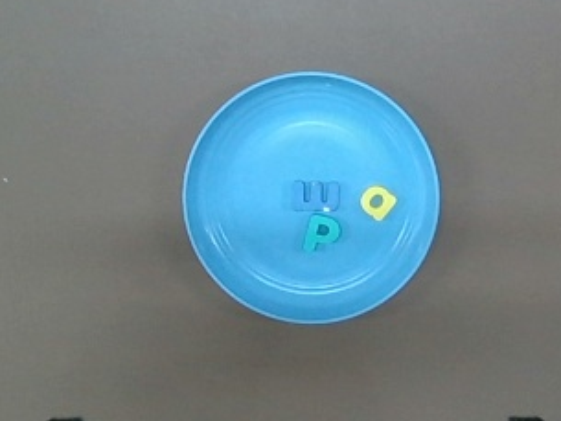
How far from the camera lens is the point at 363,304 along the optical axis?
566mm

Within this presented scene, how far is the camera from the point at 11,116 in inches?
22.70

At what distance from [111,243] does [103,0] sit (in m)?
0.192

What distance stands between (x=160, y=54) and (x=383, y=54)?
0.174 meters

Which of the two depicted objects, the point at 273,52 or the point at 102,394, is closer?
the point at 273,52

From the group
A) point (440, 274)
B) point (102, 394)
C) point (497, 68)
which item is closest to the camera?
point (497, 68)

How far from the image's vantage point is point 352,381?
0.603 meters

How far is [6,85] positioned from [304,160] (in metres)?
0.241

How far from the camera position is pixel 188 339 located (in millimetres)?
604

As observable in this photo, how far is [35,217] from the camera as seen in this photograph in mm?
592

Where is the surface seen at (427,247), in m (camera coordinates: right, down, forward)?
(0.114, 0.028, 0.548)

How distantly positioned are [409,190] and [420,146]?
0.041 m

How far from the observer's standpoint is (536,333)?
0.584 metres

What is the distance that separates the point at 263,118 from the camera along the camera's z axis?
21.94 inches

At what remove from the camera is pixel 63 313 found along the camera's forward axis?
0.607 m

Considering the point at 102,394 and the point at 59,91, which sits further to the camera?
the point at 102,394

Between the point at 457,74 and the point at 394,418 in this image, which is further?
the point at 394,418

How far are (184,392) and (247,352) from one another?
0.209 feet

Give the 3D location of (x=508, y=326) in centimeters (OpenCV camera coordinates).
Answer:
(19.0, 9.6, 58.4)

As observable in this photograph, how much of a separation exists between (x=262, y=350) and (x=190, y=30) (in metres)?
0.266

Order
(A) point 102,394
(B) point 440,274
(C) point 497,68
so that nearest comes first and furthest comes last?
(C) point 497,68, (B) point 440,274, (A) point 102,394

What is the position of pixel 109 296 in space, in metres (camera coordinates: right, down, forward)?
(-0.138, 0.070, 0.602)

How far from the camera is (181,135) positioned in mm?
571
